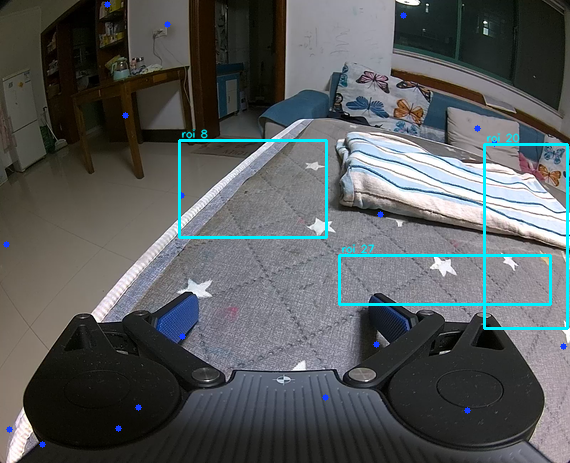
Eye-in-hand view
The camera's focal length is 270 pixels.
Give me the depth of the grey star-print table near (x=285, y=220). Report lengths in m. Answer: ~0.24 m
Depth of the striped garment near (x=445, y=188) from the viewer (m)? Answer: ~0.26 m
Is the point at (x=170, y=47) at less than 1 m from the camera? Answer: no
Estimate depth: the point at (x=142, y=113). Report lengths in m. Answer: ~2.31 m
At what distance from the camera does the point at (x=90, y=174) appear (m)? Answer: ~1.94 m
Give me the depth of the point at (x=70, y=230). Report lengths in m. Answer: ~1.31 m
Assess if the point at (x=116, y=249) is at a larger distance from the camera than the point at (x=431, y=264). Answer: yes
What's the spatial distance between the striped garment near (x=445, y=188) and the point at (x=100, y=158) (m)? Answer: ~2.98 m
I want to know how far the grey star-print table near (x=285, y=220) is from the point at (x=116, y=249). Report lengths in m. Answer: ~1.31 m
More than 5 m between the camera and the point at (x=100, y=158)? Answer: no
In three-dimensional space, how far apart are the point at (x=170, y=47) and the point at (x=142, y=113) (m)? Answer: ~0.79 m
